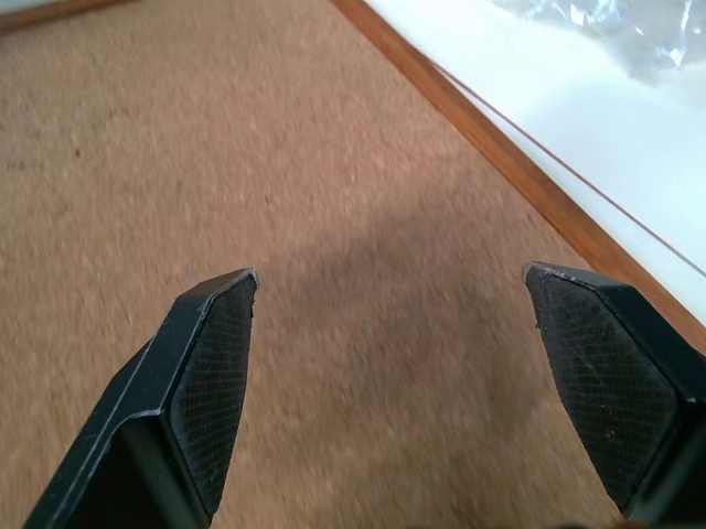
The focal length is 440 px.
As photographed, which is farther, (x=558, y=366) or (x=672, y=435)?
(x=558, y=366)

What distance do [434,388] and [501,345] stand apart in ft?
0.105

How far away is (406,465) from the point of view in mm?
144

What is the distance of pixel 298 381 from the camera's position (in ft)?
0.513

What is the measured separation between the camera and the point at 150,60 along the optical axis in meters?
0.244

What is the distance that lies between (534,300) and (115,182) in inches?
7.28

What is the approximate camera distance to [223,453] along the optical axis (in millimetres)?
78

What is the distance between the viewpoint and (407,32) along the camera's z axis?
28.5cm

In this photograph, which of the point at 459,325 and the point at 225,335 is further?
the point at 459,325

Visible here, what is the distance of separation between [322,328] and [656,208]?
182 millimetres

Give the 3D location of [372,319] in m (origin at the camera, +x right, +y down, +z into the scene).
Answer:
(0.010, 0.021, 0.170)

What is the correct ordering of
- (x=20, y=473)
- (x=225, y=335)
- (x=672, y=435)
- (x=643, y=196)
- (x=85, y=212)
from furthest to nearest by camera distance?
1. (x=643, y=196)
2. (x=85, y=212)
3. (x=20, y=473)
4. (x=225, y=335)
5. (x=672, y=435)

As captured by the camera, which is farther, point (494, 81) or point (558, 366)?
point (494, 81)

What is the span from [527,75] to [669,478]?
262 millimetres

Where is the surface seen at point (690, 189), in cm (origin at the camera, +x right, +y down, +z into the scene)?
(17.9, -3.9, 22.5)

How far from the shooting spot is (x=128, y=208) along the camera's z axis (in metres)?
0.192

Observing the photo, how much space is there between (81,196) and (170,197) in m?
0.040

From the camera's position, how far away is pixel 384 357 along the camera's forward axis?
162mm

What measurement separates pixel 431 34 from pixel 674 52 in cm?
14.9

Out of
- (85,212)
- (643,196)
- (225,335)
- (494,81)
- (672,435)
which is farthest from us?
(494,81)

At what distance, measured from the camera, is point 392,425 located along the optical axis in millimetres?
150

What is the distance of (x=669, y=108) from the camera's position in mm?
258

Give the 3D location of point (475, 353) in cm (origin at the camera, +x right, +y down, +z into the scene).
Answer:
(4.8, 3.4, 16.4)
